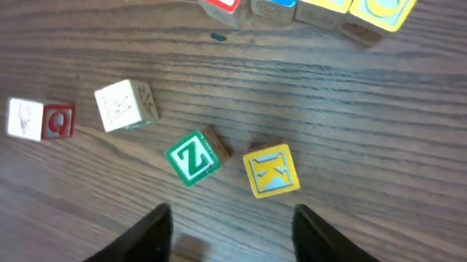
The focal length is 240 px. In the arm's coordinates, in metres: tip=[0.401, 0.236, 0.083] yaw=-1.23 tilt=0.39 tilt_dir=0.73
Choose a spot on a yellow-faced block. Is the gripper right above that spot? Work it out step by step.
Yellow-faced block: pixel (271, 170)
Spot straight below the gripper: (245, 178)
Error right in the image ~ 0.016 m
Error up in the image ~ 0.006 m
Image right, in the arm's axes = (cos(yaw), sin(yaw)) = (cos(-1.23), sin(-1.23)) = (0.334, -0.942)
Image up, in the arm's axes = (-sin(yaw), cos(yaw)) = (0.942, 0.334)
Move = error right * image right + error up * image up = 0.016 * (0.334, -0.942) + 0.006 * (0.942, 0.334) = (0.011, -0.013) m
Goal = tip + move = (0.401, 0.236) + (0.011, -0.013) = (0.412, 0.223) m
Length of the move = sqrt(0.011**2 + (-0.013)**2) = 0.017 m
Lined up (within 0.02 m)? 0.017 < 0.02, so yes
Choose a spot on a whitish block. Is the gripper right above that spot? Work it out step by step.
Whitish block: pixel (125, 105)
Spot straight below the gripper: (245, 178)
Error right in the image ~ -0.084 m
Error up in the image ~ 0.047 m
Image right, in the arm's axes = (cos(yaw), sin(yaw)) = (cos(-1.23), sin(-1.23)) = (0.334, -0.942)
Image up, in the arm's axes = (-sin(yaw), cos(yaw)) = (0.942, 0.334)
Move = error right * image right + error up * image up = -0.084 * (0.334, -0.942) + 0.047 * (0.942, 0.334) = (0.016, 0.095) m
Goal = tip + move = (0.401, 0.236) + (0.016, 0.095) = (0.417, 0.331) m
Length of the move = sqrt(0.016**2 + 0.095**2) = 0.096 m
Lined up (within 0.02 m)? 0.096 >= 0.02, so no
